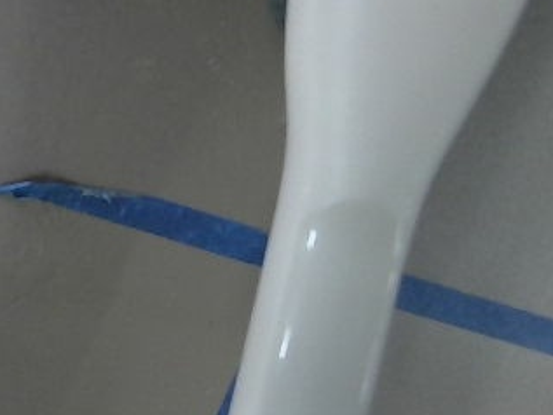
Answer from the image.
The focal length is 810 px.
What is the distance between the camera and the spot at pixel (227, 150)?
190 mm.

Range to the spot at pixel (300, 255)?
141 mm.

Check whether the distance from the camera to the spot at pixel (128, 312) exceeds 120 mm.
Yes.

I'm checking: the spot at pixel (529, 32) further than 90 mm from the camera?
Yes.

